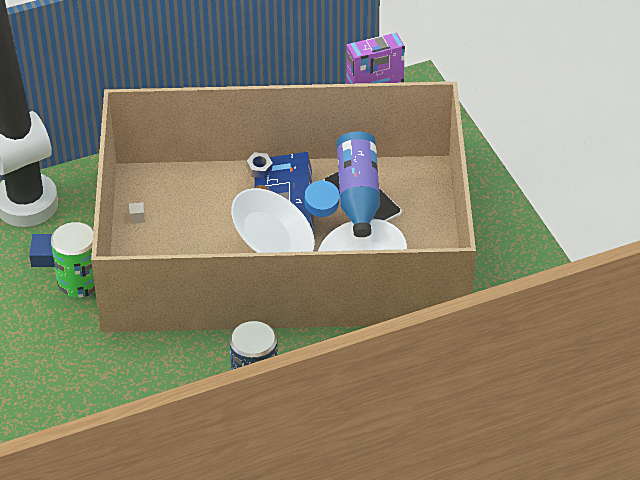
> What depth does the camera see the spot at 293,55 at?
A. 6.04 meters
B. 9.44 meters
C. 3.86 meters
C. 3.86 meters
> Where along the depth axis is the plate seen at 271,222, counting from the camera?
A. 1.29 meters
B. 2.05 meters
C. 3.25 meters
C. 3.25 meters
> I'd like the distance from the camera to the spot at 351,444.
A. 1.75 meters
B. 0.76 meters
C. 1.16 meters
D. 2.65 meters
D. 2.65 meters
